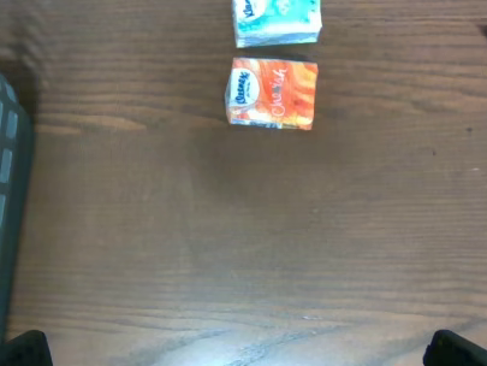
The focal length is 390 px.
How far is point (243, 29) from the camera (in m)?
0.337
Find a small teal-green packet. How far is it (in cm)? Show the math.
Pixel: (274, 21)
Endpoints: (235, 22), (321, 22)
Apparent span = 321 - 235 = 86 px
True span ~ 7.4 cm
Distance from the camera = focal length * true span / apparent span = 390 * 7.4 / 86 = 33.6 cm
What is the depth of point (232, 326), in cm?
33.3
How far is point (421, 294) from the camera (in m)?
0.329
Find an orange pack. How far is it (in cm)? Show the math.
Pixel: (272, 86)
Endpoints: (226, 90), (314, 96)
Apparent span = sqrt((314 - 226)**2 + (96 - 90)**2) = 88 px
True span ~ 7.3 cm
Distance from the camera = focal length * true span / apparent span = 390 * 7.3 / 88 = 32.4 cm
